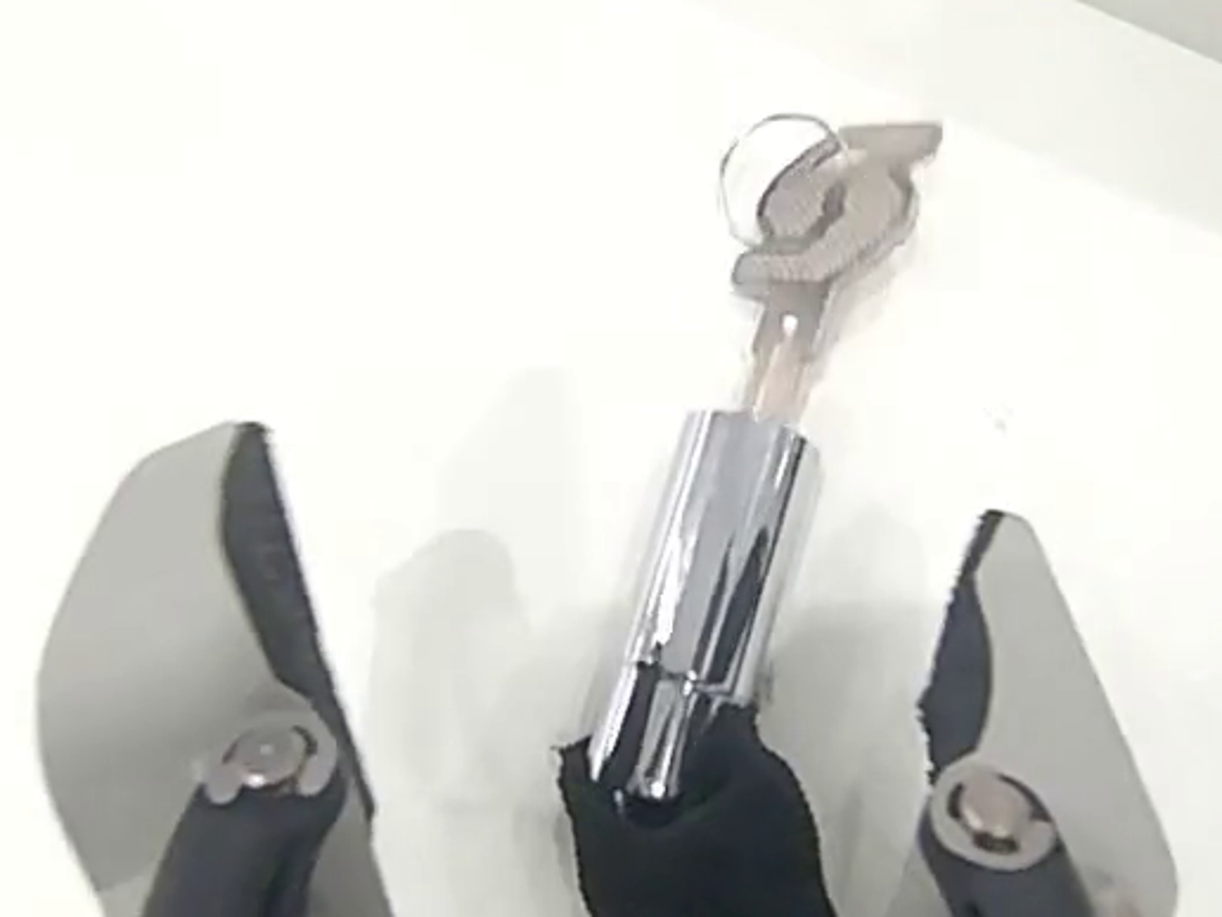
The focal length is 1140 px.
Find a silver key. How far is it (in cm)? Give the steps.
Position in the image: (837, 209)
Edge pixels: (759, 217), (858, 279)
Size in pixels = √((858 - 759)² + (279 - 217)²) = 117 px
Real size ≈ 1.7 cm
Distance = focal length · real size / size in pixels = 1140 · 1.7 / 117 = 16.6 cm
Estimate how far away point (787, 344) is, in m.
0.158
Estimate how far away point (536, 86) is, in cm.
17.3
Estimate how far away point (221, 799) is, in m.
0.081
